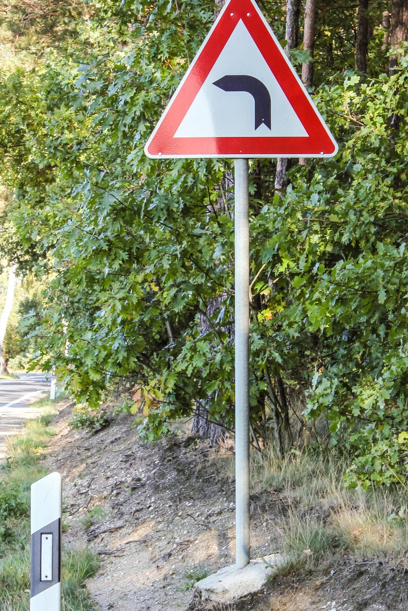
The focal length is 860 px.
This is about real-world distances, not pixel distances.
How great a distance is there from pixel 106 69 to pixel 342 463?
3.69 metres

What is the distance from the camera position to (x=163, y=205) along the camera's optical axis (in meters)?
5.88

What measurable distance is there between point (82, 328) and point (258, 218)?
228 centimetres

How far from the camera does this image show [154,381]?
21.4 feet

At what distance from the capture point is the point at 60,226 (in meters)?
7.86

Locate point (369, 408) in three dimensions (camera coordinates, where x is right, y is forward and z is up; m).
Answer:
(1.03, 5.35, -0.64)

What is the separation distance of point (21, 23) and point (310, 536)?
17312mm

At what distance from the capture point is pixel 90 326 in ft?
25.9

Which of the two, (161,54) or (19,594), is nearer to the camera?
(19,594)

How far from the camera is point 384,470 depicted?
17.5 ft

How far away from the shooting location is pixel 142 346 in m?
6.54

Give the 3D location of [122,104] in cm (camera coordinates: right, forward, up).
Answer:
(-57, 612, 141)

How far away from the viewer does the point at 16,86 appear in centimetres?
1249

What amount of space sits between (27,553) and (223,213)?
2.90 meters

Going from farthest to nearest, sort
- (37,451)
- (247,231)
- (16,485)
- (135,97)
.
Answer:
(37,451) > (16,485) > (135,97) > (247,231)

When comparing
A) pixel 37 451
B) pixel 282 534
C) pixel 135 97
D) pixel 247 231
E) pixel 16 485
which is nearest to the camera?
pixel 247 231

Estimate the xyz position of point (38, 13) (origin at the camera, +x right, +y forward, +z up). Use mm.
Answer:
(-3665, 19387, 6455)

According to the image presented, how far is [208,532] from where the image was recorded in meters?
5.81

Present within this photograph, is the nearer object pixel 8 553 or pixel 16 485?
pixel 8 553

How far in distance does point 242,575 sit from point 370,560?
64 centimetres

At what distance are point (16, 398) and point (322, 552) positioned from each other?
22528mm

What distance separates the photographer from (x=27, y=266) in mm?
24456
